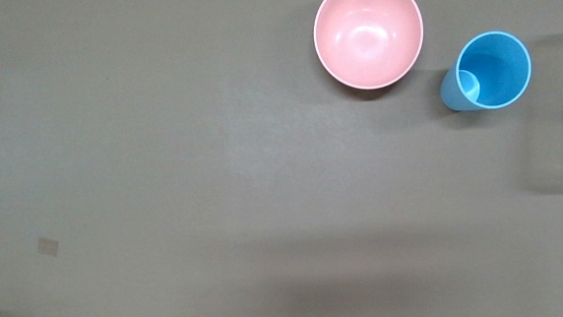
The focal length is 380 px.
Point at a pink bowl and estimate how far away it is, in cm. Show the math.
Location: (369, 31)
Opposite edges: (314, 32), (422, 32)
Size in the image = 422 - 314 = 108 px
Actual size ≈ 13.5 cm
Distance from the camera = focal length * actual size / size in the image = 380 * 13.5 / 108 = 47.5 cm
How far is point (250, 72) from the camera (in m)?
0.53
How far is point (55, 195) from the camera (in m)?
0.55
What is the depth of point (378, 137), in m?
0.53
